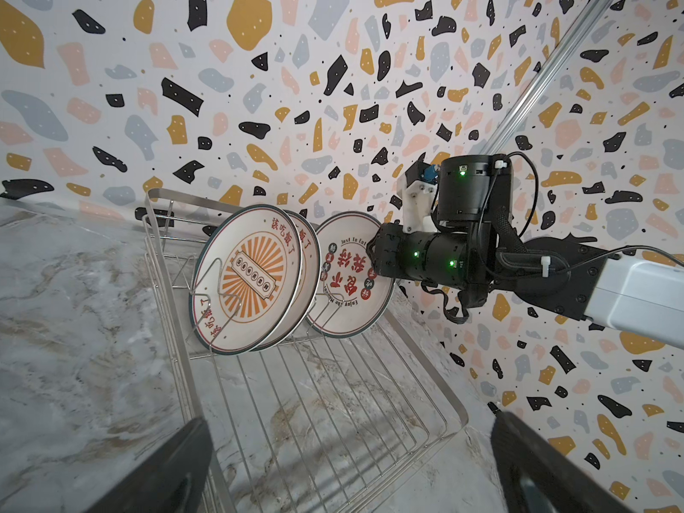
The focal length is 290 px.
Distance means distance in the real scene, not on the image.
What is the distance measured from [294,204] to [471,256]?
42.1 centimetres

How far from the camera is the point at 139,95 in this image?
0.397 m

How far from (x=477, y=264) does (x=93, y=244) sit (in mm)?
478

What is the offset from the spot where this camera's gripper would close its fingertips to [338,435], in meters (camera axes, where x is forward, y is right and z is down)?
(0.270, -0.007, 0.163)

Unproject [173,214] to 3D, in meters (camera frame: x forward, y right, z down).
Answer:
(0.508, -0.290, -0.067)

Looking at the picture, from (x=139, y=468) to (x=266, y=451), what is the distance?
0.279m

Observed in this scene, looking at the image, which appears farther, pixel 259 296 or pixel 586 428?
pixel 586 428

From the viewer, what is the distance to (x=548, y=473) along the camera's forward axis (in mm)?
65

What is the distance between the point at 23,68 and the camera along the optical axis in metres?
0.338

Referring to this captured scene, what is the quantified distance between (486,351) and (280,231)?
0.602 m

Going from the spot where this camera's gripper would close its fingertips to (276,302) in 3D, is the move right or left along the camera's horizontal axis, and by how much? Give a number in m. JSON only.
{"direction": "left", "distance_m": 0.076}

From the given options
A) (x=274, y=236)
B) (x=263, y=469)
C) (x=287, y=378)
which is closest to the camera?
(x=263, y=469)

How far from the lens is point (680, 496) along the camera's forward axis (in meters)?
0.442

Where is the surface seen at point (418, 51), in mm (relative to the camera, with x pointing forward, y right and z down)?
(540, 142, -355)

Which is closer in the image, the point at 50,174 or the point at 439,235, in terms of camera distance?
the point at 439,235

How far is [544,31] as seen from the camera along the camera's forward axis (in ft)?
2.124

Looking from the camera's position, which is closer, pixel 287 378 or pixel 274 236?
pixel 274 236

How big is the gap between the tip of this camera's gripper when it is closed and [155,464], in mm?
55

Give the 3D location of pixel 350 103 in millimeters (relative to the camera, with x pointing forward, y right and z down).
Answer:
(540, 16, -264)

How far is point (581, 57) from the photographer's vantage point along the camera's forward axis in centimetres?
65.3

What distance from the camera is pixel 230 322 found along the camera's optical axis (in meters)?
0.340

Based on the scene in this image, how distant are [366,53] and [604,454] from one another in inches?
31.89

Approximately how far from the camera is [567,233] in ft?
2.038

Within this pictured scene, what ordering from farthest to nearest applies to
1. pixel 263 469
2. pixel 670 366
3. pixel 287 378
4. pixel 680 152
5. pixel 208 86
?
1. pixel 680 152
2. pixel 670 366
3. pixel 208 86
4. pixel 287 378
5. pixel 263 469

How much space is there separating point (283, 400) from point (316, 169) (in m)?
0.407

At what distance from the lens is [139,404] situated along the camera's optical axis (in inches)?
11.01

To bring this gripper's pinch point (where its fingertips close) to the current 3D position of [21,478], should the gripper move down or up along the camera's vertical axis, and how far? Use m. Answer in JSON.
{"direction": "down", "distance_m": 0.096}
